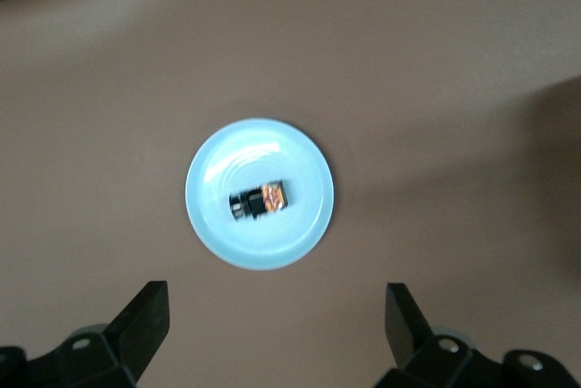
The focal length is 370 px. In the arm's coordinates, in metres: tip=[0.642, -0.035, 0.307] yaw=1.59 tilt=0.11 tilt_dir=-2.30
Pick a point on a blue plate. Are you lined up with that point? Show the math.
Blue plate: pixel (254, 153)
Going straight down, the gripper lands at: (312, 208)
Offset right in the picture ≈ -0.072 m
Offset up in the picture ≈ 0.070 m
Picture right, in the arm's axes = (cos(yaw), sin(yaw)) = (cos(1.59), sin(1.59)) = (-0.019, 1.000)
Picture up, in the arm's axes = (-sin(yaw), cos(yaw)) = (-1.000, -0.019)
Move = offset right × picture right + offset up × picture up = -0.072 × (-0.019, 1.000) + 0.070 × (-1.000, -0.019) = (-0.069, -0.073) m
Goal = tip + move = (0.642, -0.035) + (-0.069, -0.073) = (0.573, -0.108) m
Distance to move = √((-0.069)² + (-0.073)²) = 0.100 m
Lined up (within 0.02 m)? 0.100 ≥ 0.02, so no
